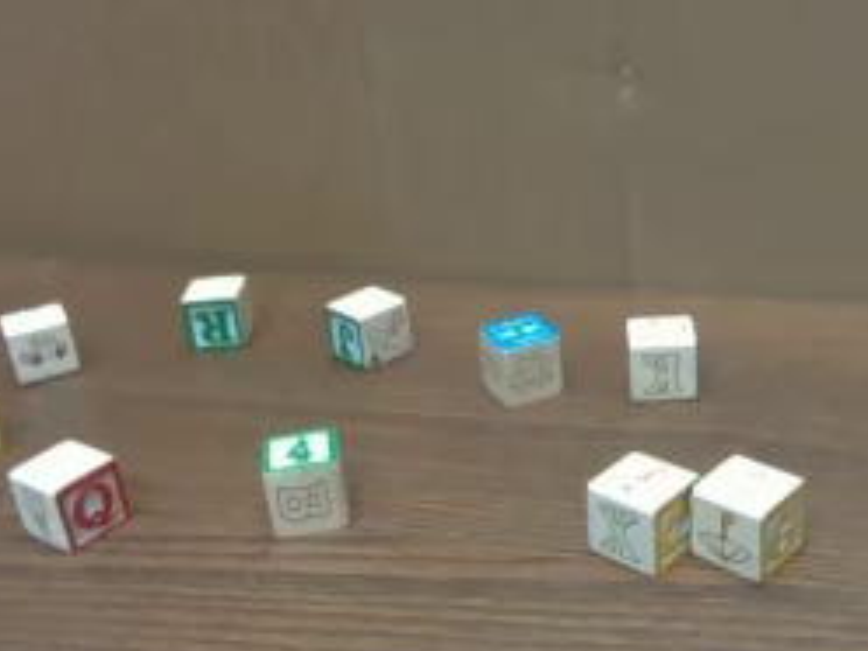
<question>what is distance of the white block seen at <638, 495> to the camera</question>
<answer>The camera depth at the white block seen at <638, 495> is 40.6cm.</answer>
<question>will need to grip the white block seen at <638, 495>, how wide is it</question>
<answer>The real-world width of the white block seen at <638, 495> is close to 3.5cm.</answer>
